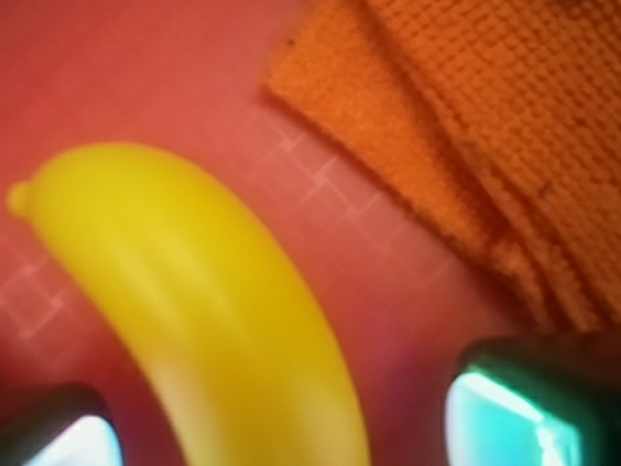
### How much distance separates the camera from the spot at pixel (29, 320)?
Its depth is about 3.0 in.

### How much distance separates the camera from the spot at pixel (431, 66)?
Its depth is about 2.6 in.

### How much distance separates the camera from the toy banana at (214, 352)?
Its depth is about 2.1 in.

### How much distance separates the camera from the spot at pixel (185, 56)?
Its depth is about 3.1 in.

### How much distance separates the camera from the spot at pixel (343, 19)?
Its depth is about 2.9 in.

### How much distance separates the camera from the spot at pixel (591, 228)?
Its depth is about 2.6 in.

